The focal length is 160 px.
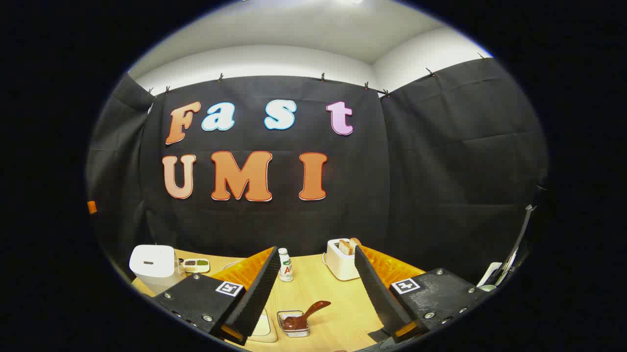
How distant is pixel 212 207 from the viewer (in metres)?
0.78

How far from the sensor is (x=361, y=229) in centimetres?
100.3

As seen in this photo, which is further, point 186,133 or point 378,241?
point 378,241

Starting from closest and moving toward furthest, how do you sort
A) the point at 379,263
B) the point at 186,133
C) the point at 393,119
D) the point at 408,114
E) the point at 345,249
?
the point at 379,263, the point at 345,249, the point at 186,133, the point at 408,114, the point at 393,119

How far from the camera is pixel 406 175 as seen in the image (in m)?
0.89

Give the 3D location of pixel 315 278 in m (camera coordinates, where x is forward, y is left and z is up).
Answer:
(0.574, -0.005, -0.517)

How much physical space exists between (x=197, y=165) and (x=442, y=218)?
4.731 feet

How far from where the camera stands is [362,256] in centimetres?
12.2

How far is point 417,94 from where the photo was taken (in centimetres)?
73.2

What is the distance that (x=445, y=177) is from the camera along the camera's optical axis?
0.62 meters

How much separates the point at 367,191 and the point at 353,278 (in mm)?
648

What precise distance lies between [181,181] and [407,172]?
145.4cm

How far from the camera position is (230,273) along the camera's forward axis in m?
0.08

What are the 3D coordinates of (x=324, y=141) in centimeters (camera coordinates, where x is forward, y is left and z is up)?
(94.4, -6.2, 26.6)

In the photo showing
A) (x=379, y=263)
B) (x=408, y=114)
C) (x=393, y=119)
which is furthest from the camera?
(x=393, y=119)

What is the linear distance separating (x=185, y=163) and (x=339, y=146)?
100.3 centimetres

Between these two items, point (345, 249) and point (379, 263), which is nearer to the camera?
point (379, 263)

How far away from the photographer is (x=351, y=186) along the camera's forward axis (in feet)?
3.23

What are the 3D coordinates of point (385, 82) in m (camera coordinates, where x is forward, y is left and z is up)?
(1.351, -0.833, 1.283)

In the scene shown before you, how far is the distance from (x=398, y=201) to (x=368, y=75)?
1662 millimetres

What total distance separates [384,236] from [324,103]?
1.19 metres

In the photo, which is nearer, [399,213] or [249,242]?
[249,242]

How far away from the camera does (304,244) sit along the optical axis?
2.995ft
